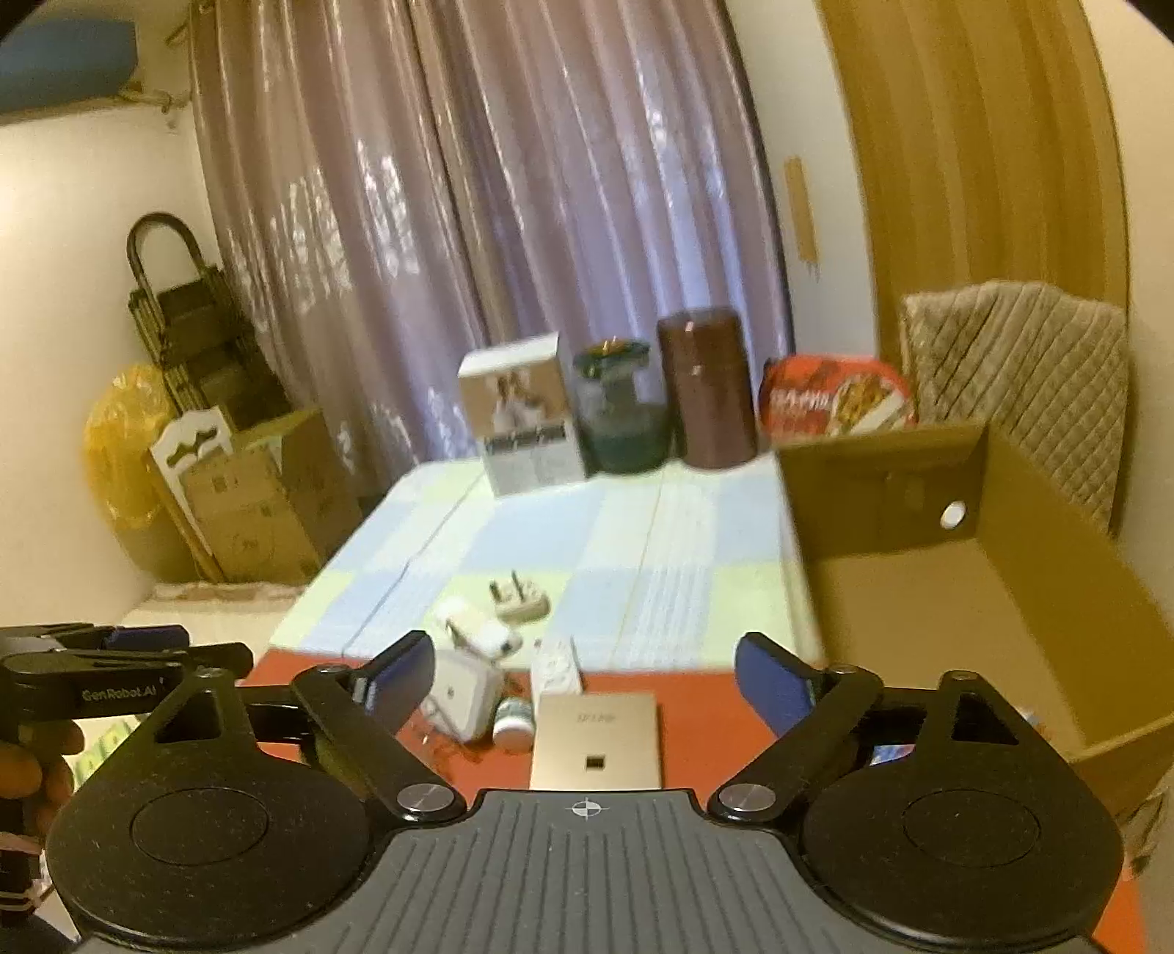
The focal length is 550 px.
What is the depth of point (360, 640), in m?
0.558
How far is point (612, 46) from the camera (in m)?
1.128
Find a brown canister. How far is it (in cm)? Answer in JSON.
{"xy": [703, 349], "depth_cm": 63.6}
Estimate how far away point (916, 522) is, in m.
0.455
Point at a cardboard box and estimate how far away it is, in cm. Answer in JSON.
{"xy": [275, 508], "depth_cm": 122.0}
